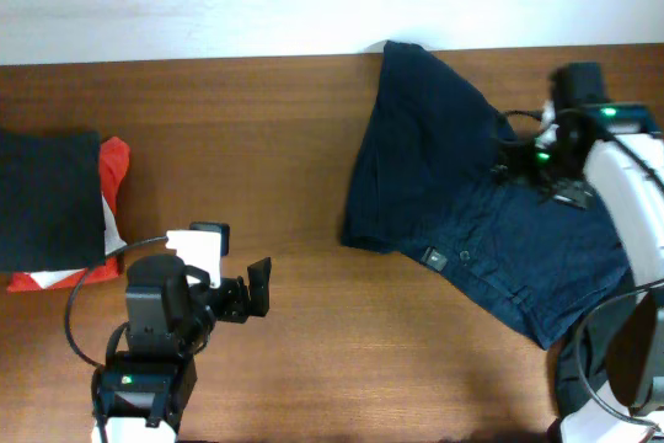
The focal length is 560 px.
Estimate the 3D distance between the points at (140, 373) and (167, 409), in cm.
4.4
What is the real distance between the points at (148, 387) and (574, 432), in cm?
48.0
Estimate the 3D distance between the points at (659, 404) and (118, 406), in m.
0.485
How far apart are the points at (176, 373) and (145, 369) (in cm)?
2.9
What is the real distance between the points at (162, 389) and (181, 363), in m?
0.041
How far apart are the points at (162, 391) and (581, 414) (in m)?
0.461
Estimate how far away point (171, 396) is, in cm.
54.1
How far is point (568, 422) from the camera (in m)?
0.676
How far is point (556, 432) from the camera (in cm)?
70.9
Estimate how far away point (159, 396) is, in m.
0.527
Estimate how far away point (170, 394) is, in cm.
53.7
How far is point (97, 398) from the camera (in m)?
0.527
